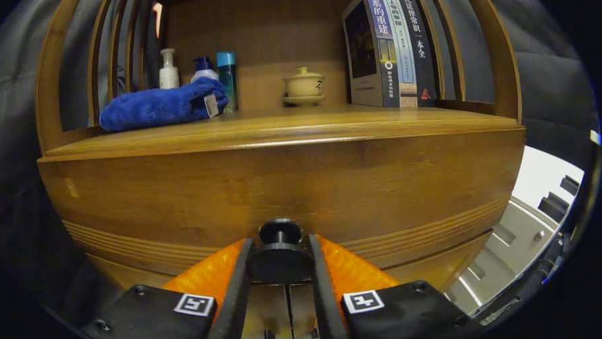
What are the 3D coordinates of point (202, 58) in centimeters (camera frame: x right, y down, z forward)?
(-21.3, -28.0, 38.9)

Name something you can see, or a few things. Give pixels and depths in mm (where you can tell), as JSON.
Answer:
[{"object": "round dark knob", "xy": [280, 252], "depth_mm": 113}, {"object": "saucer", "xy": [304, 99], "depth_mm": 401}, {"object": "blue-capped bottle", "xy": [204, 67], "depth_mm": 396}, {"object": "folded blue towel", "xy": [160, 105], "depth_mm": 227}, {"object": "countertop", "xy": [315, 129]}, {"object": "white pump bottle", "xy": [168, 70], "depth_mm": 388}]

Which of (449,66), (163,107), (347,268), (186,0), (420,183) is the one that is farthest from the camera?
(186,0)

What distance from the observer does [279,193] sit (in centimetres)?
14.4

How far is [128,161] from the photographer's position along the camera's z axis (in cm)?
12.7

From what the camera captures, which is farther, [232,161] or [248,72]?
[248,72]

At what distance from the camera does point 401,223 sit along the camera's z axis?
16.4 cm

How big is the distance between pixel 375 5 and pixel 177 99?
0.355 m

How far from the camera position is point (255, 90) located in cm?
47.7

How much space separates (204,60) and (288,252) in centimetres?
47.4

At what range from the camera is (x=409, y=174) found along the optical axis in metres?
0.150

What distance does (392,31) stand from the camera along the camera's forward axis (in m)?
0.266

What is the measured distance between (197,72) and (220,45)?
4.34 inches

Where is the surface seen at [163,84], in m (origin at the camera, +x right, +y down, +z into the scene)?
(-0.312, -0.219, 0.395)

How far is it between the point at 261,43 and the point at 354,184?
0.473 m

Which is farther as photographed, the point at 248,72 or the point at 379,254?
the point at 248,72

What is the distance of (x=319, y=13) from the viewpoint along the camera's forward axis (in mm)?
414

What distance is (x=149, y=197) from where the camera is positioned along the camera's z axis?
138 mm
